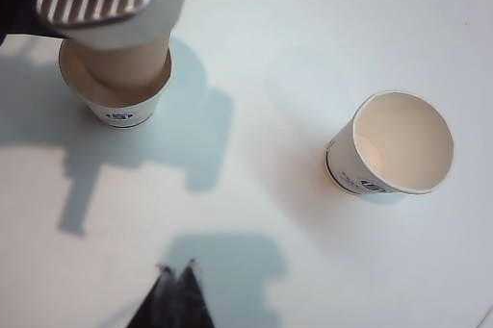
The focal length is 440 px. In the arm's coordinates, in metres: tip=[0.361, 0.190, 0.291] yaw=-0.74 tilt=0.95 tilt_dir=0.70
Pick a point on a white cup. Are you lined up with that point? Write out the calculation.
White cup: at (394, 147)
Going straight down, the gripper lands at: (150, 275)
Offset right in the picture ≈ 0.197 m
Offset up in the picture ≈ 0.106 m
Picture right, in the arm's axes = (cos(yaw), sin(yaw)) = (cos(-0.74), sin(-0.74)) = (0.738, -0.674)
Picture up, in the arm's axes = (-sin(yaw), cos(yaw)) = (0.674, 0.738)
Move = offset right * picture right + offset up * picture up = 0.197 * (0.738, -0.674) + 0.106 * (0.674, 0.738) = (0.217, -0.055) m
Goal = tip + move = (0.361, 0.190) + (0.217, -0.055) = (0.578, 0.135) m
Length of the move = sqrt(0.217^2 + (-0.055)^2) = 0.224 m
Lined up (within 0.02 m)? 0.224 >= 0.02, so no
